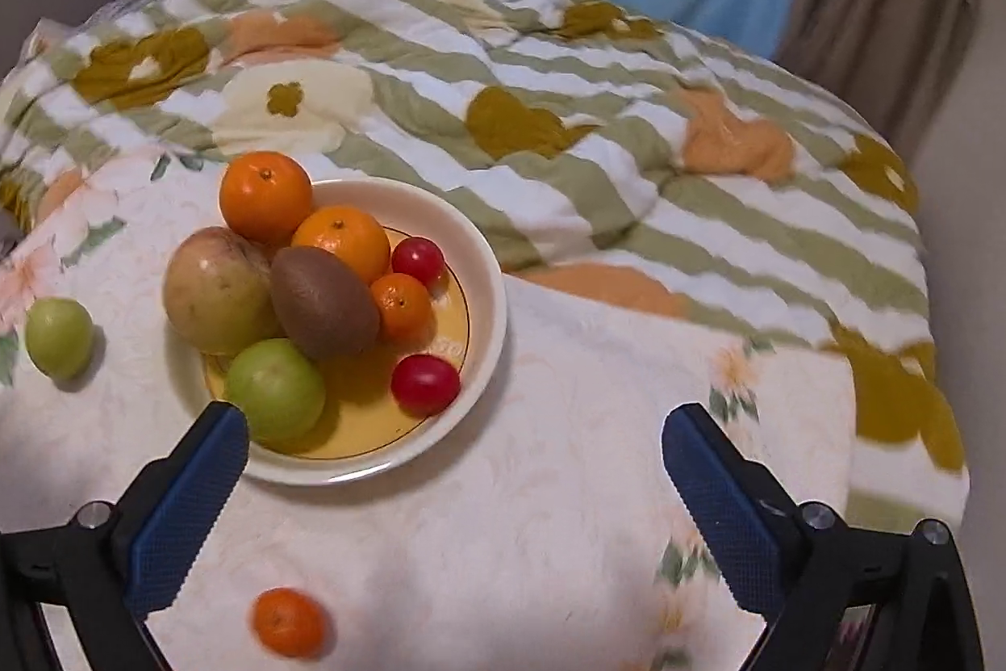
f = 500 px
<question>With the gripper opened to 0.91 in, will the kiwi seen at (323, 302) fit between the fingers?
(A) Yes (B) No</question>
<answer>(B)</answer>
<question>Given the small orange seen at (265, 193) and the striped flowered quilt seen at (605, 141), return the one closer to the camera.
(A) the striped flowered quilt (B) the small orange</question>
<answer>(B)</answer>
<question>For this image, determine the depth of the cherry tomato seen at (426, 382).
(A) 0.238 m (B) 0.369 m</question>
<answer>(A)</answer>
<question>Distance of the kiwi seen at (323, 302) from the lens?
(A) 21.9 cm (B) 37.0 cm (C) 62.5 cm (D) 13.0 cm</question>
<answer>(A)</answer>
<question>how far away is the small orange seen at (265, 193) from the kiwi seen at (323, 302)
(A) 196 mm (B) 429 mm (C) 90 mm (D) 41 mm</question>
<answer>(C)</answer>
